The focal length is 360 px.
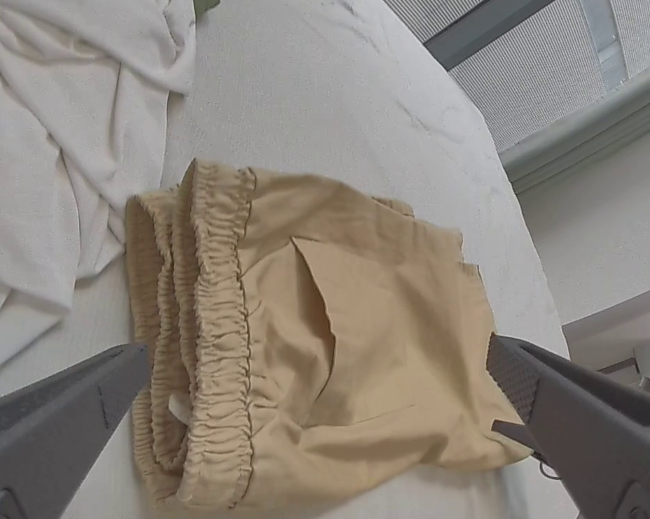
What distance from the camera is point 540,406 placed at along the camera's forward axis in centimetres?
7.6

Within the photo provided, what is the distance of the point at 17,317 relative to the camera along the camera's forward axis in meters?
0.120

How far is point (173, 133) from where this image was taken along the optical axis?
21.1 cm

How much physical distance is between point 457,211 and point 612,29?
56.06 inches

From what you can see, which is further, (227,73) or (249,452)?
(227,73)

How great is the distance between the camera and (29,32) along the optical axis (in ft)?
0.362

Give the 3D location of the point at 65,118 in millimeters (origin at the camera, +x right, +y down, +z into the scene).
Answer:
(-114, -56, 127)

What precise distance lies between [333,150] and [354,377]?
0.227m

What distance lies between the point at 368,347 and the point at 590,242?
76.87 inches

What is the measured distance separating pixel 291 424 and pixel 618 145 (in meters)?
2.163

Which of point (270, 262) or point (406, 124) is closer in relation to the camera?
point (270, 262)

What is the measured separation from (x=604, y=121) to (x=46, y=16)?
2.035 metres

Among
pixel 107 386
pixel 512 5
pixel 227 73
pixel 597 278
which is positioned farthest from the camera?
pixel 597 278

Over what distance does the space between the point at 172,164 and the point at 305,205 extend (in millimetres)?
86

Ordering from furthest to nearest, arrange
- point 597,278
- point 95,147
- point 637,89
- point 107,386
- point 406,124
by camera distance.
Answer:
point 597,278
point 637,89
point 406,124
point 95,147
point 107,386

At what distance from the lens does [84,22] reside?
0.423 ft

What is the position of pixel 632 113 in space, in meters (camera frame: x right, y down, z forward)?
(1.539, -0.615, 1.364)

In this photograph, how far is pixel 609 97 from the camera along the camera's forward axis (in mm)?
1335

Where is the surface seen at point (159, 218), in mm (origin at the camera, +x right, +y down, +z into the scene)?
(-77, -17, 158)

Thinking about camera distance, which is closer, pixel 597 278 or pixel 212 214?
pixel 212 214

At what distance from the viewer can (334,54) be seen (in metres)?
0.449

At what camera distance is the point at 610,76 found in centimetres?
131.5

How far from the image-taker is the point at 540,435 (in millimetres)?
76
